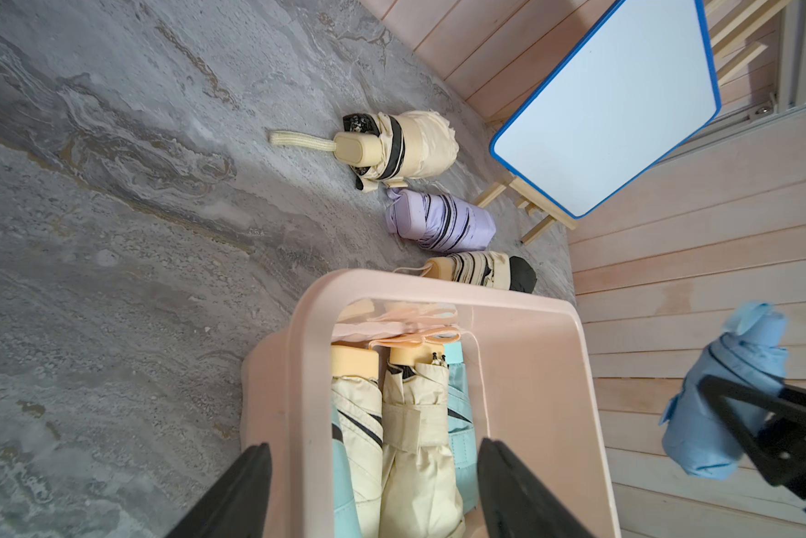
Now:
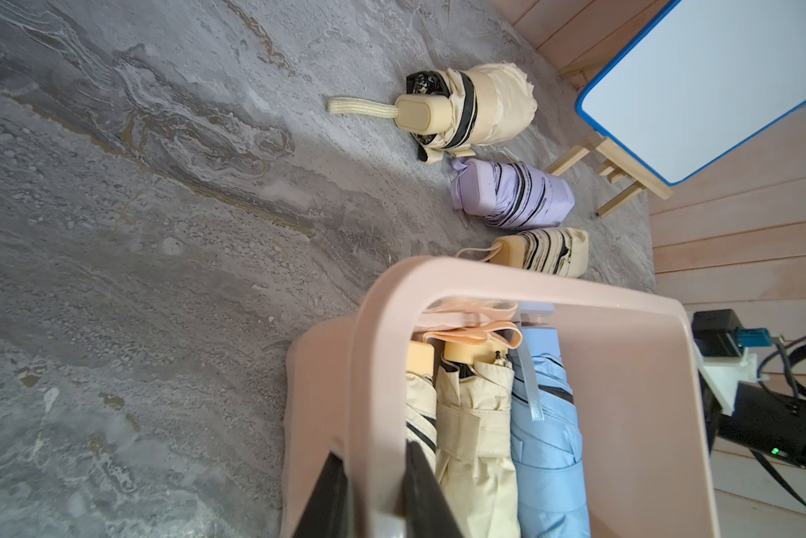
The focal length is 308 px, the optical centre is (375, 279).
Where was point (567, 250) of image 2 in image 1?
[490, 271]
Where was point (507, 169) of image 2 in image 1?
[435, 199]
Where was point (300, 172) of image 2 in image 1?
[241, 195]
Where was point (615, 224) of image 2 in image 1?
[538, 251]
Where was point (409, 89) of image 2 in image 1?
[346, 128]
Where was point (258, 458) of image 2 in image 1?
[188, 465]
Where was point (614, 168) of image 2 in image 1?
[528, 202]
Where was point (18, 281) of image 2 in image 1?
out of view
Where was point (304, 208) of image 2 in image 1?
[245, 227]
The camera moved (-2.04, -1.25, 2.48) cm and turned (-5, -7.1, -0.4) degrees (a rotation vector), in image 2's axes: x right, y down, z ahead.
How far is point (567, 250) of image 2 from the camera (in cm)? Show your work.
In image 1: (490, 271)
Lens distortion: small
Corrected for the turn = (490, 271) rotated by (5, 7.1, 0.4) degrees = (537, 244)
Parallax in x = 537 - 567 = -30 px
Pixels from centre = 537 - 375 = 162 px
Depth = (focal length * move right - pixels from centre * move ahead) / parallax = (308 * (-2.04) - 162 * 2.48) / (-30) = (-628.32 - 401.76) / (-30) = -1030.08 / (-30) = 34.3 cm
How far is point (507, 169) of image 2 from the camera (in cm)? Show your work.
In image 1: (435, 199)
Lens distortion: small
Corrected for the turn = (435, 199) rotated by (5, 7.1, 0.4) degrees = (479, 167)
Parallax in x = 479 - 507 = -28 px
Pixels from centre = 479 - 375 = 104 px
Depth = (focal length * move right - pixels from centre * move ahead) / parallax = (308 * (-2.04) - 104 * 2.48) / (-28) = (-628.32 - 257.92) / (-28) = -886.24 / (-28) = 31.7 cm
